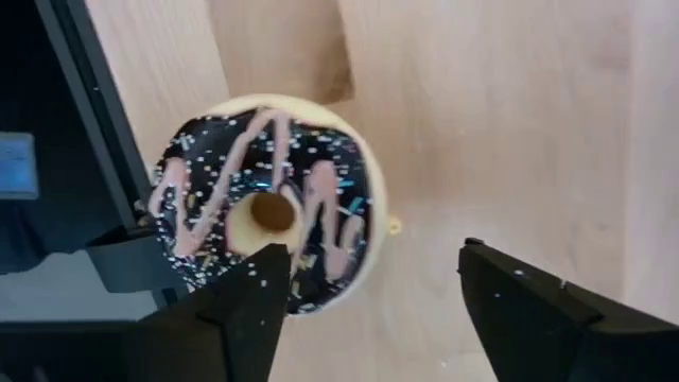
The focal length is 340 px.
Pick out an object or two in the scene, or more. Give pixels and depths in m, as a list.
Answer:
- speckled brown donut (265, 216): 0.126 m

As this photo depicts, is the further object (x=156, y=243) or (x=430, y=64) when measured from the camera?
(x=156, y=243)

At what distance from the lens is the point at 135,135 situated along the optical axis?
0.14m

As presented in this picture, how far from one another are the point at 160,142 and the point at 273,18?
0.220 ft

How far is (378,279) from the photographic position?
0.15 meters

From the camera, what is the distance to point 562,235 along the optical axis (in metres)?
0.14

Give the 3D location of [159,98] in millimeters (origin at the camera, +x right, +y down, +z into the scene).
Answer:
(-71, -37, 133)

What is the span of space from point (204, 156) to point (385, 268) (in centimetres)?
8.5

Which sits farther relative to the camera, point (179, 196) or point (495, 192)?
point (495, 192)

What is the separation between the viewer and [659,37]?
11.2 cm

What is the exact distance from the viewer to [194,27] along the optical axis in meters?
0.12

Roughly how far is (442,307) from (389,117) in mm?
85

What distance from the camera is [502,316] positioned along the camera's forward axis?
8.1 centimetres

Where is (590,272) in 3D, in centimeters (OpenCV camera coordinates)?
(10.2, 3.3, 13.9)

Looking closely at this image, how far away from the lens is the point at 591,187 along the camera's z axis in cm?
12.9

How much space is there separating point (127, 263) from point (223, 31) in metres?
0.11

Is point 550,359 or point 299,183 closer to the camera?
point 550,359

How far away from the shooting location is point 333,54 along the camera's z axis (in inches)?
4.84
